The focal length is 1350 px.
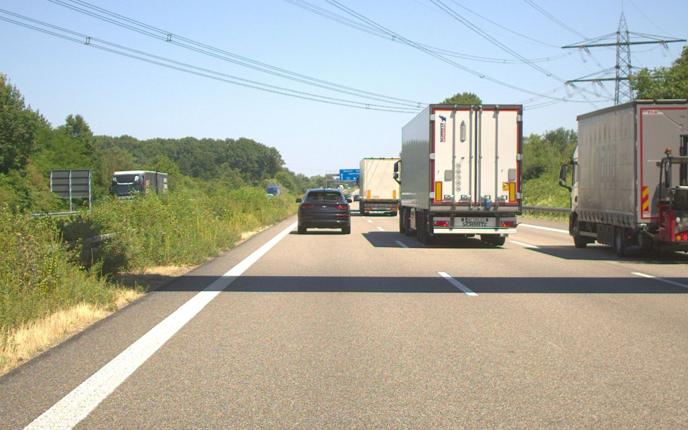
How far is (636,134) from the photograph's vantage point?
31.8 m

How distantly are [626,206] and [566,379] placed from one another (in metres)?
22.2

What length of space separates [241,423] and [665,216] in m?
22.1

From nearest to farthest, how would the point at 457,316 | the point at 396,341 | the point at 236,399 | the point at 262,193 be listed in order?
the point at 236,399 < the point at 396,341 < the point at 457,316 < the point at 262,193

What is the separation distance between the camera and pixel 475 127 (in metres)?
36.4

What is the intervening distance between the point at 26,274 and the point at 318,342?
456cm

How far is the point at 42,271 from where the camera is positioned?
56.9 feet

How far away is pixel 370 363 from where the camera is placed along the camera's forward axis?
39.9 ft

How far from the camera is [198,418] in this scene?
9.13m

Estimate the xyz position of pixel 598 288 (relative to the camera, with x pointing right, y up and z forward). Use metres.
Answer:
(4.15, -1.20, 22.04)

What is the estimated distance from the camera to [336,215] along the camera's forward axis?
48.6 meters

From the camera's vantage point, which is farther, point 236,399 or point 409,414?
point 236,399

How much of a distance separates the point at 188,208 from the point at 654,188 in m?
12.1

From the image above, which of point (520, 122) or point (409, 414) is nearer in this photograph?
point (409, 414)

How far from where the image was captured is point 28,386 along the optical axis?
10.6 meters

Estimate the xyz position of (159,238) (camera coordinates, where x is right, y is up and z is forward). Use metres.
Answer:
(-3.66, -0.46, 26.68)

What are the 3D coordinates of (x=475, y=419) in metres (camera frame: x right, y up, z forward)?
(0.90, -1.40, 9.26)

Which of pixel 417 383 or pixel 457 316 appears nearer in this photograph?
pixel 417 383

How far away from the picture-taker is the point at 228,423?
29.9 ft

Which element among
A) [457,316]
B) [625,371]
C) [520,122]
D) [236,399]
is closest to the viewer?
[236,399]

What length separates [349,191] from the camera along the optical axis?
49243mm

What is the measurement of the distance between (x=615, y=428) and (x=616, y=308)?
31.7 feet

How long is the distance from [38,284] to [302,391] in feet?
24.1
